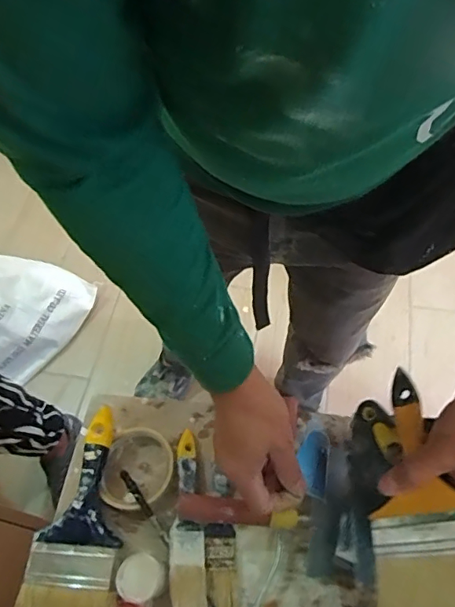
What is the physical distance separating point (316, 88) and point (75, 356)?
45.46 inches

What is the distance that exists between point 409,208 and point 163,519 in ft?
1.342

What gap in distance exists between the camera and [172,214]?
0.378 meters

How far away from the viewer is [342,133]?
0.948 ft

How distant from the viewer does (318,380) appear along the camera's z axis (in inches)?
38.16

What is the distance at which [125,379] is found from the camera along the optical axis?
1.219 metres

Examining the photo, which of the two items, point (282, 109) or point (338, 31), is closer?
point (338, 31)

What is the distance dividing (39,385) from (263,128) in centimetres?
109.5

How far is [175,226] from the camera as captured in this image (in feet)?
1.252

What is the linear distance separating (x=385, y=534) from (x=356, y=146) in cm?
31.4

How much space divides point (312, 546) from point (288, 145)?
38.5 centimetres

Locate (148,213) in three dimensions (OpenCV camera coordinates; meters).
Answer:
(-0.057, -0.066, 0.367)

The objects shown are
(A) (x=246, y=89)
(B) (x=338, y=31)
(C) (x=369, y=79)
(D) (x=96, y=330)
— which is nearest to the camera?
(B) (x=338, y=31)

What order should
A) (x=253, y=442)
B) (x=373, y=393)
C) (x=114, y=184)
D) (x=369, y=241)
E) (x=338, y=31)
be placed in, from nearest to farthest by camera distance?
(x=338, y=31) < (x=114, y=184) < (x=253, y=442) < (x=369, y=241) < (x=373, y=393)

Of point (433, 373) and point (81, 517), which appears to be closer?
point (81, 517)

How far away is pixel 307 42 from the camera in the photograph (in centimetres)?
22.2

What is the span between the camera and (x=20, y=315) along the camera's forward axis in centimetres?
122.3

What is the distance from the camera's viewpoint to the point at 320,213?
1.560ft

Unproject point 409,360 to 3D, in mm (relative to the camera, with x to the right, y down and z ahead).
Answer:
(457, 142, 1215)

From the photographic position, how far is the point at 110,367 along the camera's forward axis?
124.5 centimetres

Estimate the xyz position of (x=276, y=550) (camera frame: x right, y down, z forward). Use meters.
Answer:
(0.051, 0.257, 0.510)

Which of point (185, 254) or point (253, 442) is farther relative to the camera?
point (253, 442)

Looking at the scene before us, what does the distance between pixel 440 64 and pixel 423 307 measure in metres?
1.100
